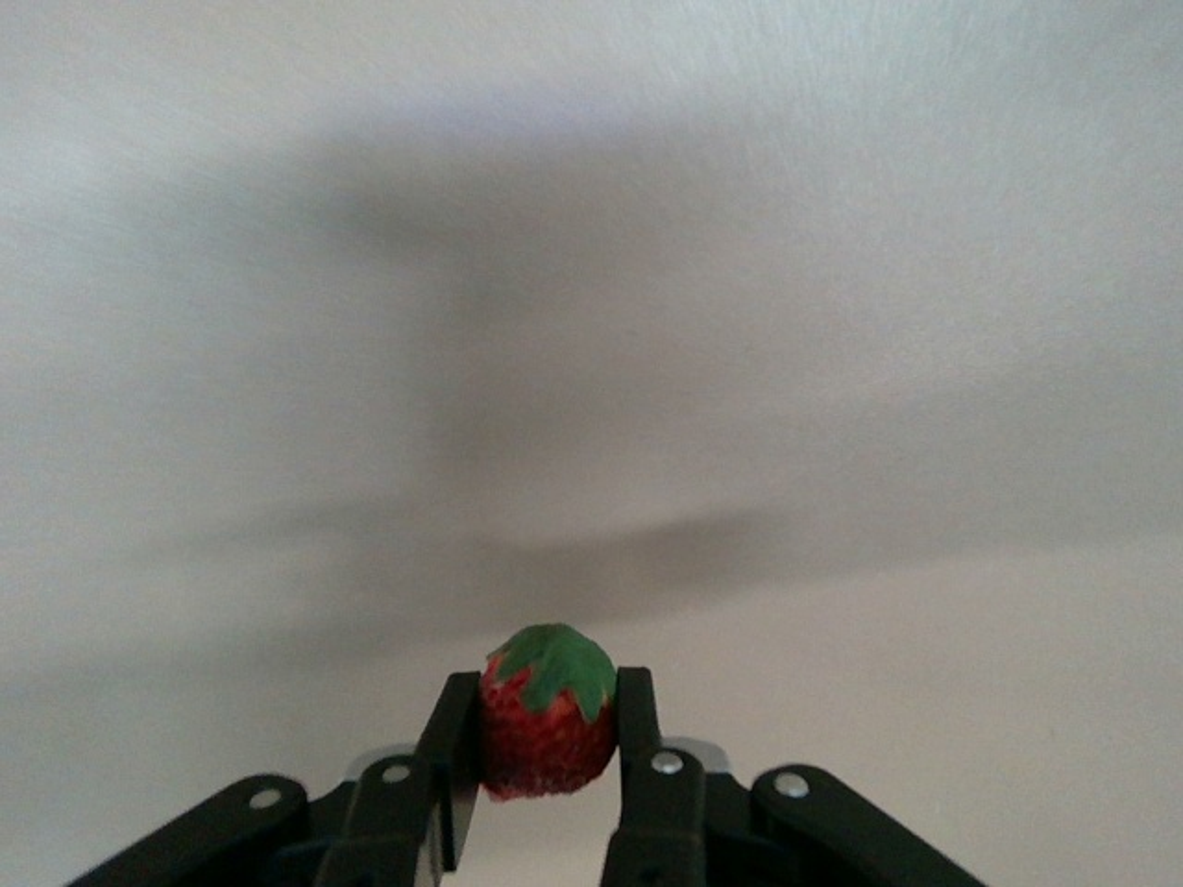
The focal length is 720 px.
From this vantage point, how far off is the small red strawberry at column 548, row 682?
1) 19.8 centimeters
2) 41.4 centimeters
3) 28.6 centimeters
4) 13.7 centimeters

4)

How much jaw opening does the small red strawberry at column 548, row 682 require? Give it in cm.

2.5 centimeters

